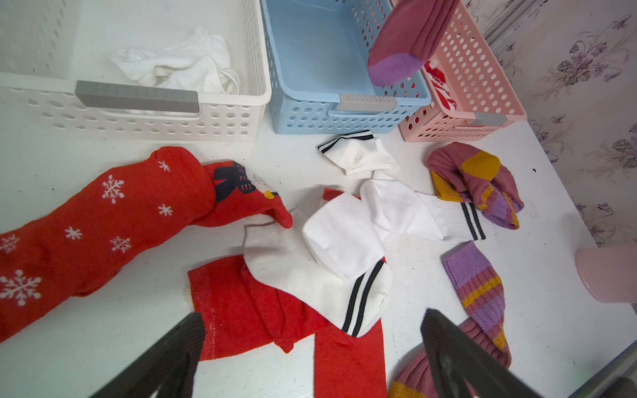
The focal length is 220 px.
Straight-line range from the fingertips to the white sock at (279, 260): 5.5 inches.
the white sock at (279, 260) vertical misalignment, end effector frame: Down: 2.8 inches.
